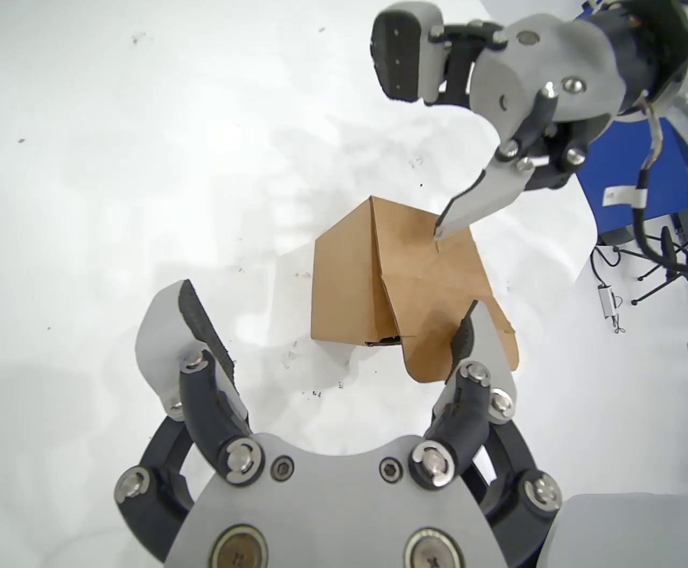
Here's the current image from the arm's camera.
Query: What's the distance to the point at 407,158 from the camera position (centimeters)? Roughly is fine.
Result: Estimated at 27 cm.
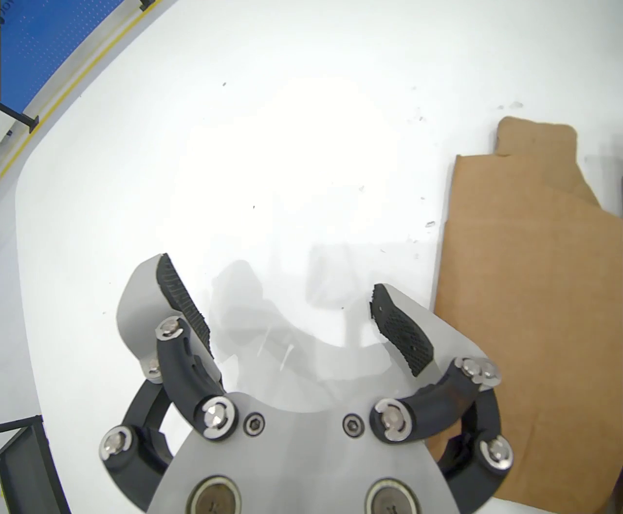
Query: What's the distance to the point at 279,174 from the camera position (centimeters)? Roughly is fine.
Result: Estimated at 15 cm.
